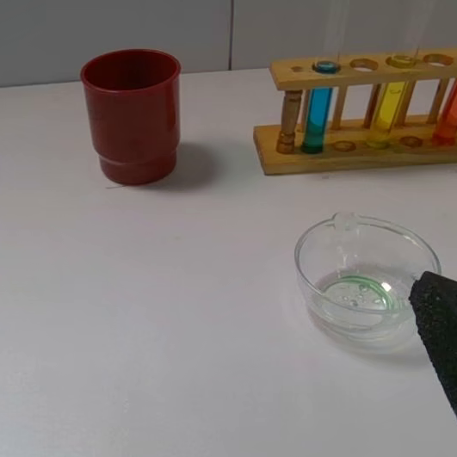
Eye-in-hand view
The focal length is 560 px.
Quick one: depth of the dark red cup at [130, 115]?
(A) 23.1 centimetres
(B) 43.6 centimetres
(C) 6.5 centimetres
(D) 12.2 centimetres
(B) 43.6 centimetres
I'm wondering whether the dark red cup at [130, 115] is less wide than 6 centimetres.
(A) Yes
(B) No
(B) No
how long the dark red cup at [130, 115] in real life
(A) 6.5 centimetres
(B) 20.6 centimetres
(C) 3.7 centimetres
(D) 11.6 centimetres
(D) 11.6 centimetres
